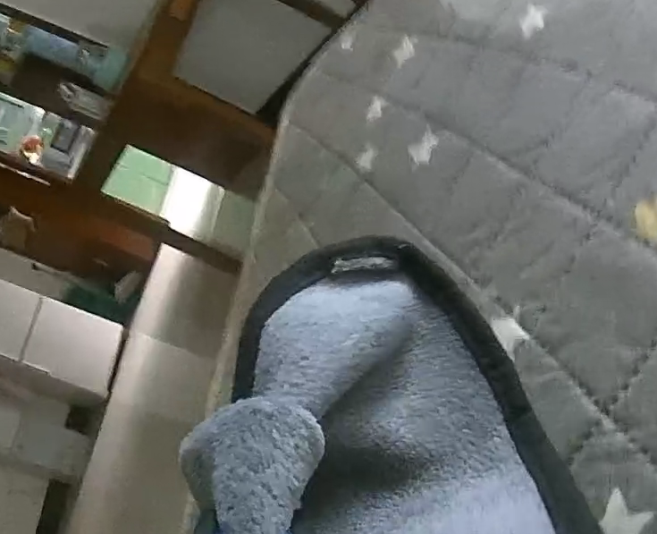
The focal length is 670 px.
[request] The point at (x=140, y=30) is how far from the camera? In feet, please.
[reply] 8.8
[request] Hey, which is nearer the camera, the point at (x=205, y=294) or the point at (x=641, y=224)?
[reply] point at (x=641, y=224)
[request] What's the depth to the point at (x=109, y=420)? In feet, please.
[reply] 12.8
[request] Tell me: the point at (x=254, y=16) or the point at (x=12, y=72), which is nearer the camera?
[reply] point at (x=254, y=16)
[request] How far is the point at (x=89, y=310) from me, looking through this camera? In feet, please.
[reply] 14.3
[request] How far is it from the point at (x=109, y=420) over to the point at (x=140, y=30)? In feet, please.
[reply] 7.9
